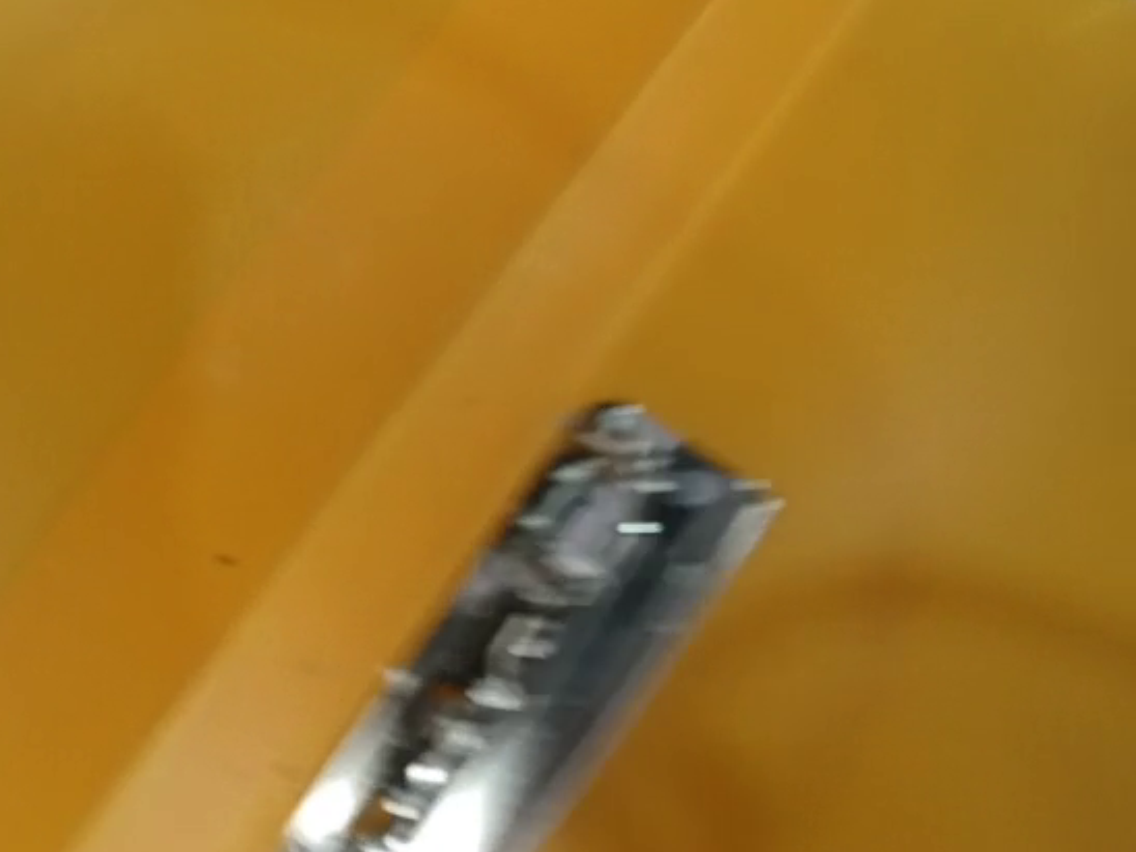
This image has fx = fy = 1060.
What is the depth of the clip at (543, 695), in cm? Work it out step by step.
True size ≈ 3.1 cm
Endpoints: (438, 620), (610, 743)
Apparent size = √((610 - 438)² + (743 - 620)²) = 211 px
Distance = focal length · true size / apparent size = 1060 · 3.1 / 211 = 15.6 cm
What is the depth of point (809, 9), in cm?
17.3
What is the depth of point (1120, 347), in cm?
15.0
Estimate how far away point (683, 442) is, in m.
0.16
